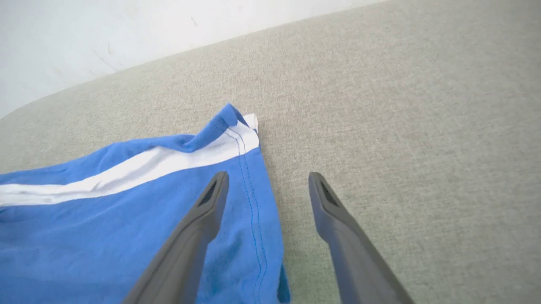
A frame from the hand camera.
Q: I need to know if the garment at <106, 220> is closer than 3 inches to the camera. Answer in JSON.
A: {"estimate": false}
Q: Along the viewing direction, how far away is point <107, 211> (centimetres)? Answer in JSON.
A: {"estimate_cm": 15.6}
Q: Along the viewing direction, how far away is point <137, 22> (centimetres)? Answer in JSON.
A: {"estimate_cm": 44.5}
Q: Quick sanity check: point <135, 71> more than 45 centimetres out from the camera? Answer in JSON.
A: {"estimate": false}
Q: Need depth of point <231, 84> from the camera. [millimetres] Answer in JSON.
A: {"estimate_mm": 244}
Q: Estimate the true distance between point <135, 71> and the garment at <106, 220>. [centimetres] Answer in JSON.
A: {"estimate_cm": 29.5}
